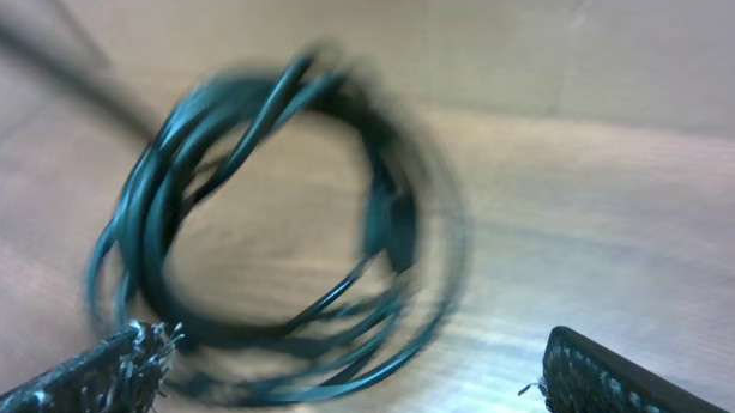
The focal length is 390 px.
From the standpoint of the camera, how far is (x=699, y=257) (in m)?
0.324

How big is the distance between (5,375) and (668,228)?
0.657m

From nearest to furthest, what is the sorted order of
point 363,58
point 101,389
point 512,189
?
point 101,389, point 512,189, point 363,58

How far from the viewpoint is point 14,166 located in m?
0.624

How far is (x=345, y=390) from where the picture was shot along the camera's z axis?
0.316 m

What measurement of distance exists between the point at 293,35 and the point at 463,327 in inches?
16.57

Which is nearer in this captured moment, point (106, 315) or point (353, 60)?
point (106, 315)

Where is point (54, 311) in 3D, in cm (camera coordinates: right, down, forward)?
(-35.3, 11.9, 42.7)

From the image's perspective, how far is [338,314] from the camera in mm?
359

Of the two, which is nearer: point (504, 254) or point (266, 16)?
point (504, 254)

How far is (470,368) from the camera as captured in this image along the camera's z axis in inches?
12.17

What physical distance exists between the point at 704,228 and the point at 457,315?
225 mm

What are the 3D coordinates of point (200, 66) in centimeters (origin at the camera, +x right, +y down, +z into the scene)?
(-28.3, -23.8, 64.8)

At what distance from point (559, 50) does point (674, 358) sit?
0.290 m

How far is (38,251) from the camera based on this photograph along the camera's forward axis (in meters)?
0.492

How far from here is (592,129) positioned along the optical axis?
1.397 ft

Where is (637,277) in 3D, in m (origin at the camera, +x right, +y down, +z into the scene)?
(0.223, 0.058, 0.324)

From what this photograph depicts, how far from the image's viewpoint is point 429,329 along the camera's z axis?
0.333 metres

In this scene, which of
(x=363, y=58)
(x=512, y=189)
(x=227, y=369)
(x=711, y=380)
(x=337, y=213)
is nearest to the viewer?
(x=711, y=380)

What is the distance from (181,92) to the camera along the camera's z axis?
0.655 meters

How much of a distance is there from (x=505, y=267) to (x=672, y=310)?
12.5 centimetres

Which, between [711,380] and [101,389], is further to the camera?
[711,380]

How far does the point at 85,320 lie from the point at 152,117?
34.9 cm
